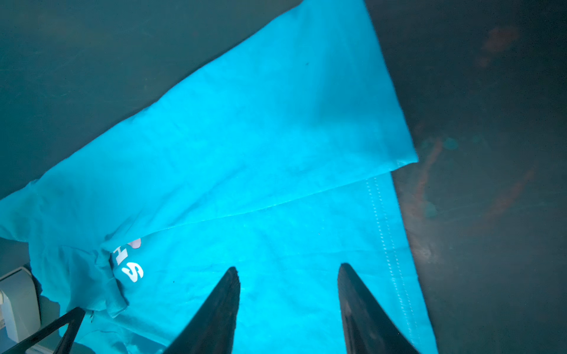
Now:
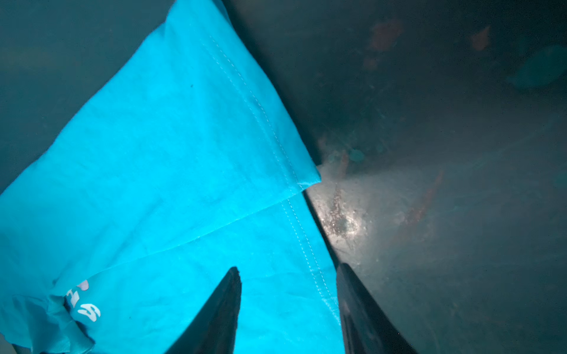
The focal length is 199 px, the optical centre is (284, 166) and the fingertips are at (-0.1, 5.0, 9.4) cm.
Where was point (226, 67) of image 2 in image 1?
[350, 50]
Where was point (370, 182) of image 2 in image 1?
[459, 170]
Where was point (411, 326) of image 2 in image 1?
[473, 320]
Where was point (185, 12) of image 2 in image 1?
[323, 0]
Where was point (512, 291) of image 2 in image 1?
out of view
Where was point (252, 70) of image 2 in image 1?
[373, 54]
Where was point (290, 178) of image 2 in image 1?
[388, 155]
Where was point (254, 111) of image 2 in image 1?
[364, 91]
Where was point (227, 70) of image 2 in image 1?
[351, 52]
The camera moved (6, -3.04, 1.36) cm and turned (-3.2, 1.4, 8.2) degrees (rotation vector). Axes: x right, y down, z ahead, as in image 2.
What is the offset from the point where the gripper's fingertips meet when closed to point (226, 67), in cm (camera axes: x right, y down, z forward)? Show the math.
Match in image 1: (350, 50)
Lens distortion: small
Without the rotation = (350, 50) rotated by (3.2, -1.4, -8.2) degrees = (328, 27)
Parallax in x = 328 − 226 = 102 px
Pixels from centre = 328 − 284 = 44 px
Depth = (focal length × move right − pixels from centre × move ahead) / parallax = (199 × 6 − 44 × 1.36) / 102 = (1194 − 59.84) / 102 = 1134.16 / 102 = 11.1 cm
Right of the camera ≈ -3.2 cm
Down from the camera ≈ -5.2 cm
Offset = (right, down, depth) − fingertips = (-3.2, -5.2, 11.1) − (-0.1, 5.0, 9.4) = (-3.1, -10.2, 1.7) cm
Between the fingers? no
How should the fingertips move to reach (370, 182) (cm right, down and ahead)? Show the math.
Match in image 1: (459, 170)
Lens distortion: small
Without the rotation = (459, 170) rotated by (3.2, -1.4, -8.2) degrees = (449, 135)
Parallax in x = 449 − 370 = 79 px
Pixels from centre = 449 − 284 = 165 px
Depth = (focal length × move right − pixels from centre × move ahead) / parallax = (199 × 6 − 165 × 1.36) / 79 = (1194 − 224.4) / 79 = 969.6 / 79 = 12.3 cm
Right of the camera = (x − centre x) × depth / focal length = (370 − 284) × 12.3 / 199 = 5.3 cm
Down from the camera = (y − centre y) × depth / focal length = (182 − 166) × 12.3 / 199 = 1.0 cm
Offset = (right, down, depth) − fingertips = (5.3, 1.0, 12.3) − (-0.1, 5.0, 9.4) = (5.4, -4.0, 2.9) cm
Between the fingers? no
